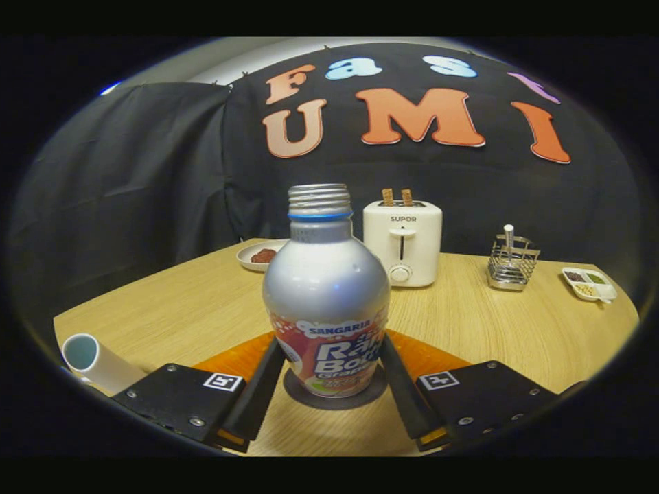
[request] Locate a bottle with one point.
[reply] column 325, row 295
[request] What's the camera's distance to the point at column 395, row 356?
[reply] approx. 10.5 cm
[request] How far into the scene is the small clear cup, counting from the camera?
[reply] small clear cup not visible
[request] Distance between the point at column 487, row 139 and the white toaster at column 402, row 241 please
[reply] approx. 50.3 cm
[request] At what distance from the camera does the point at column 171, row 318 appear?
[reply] approx. 29.7 cm
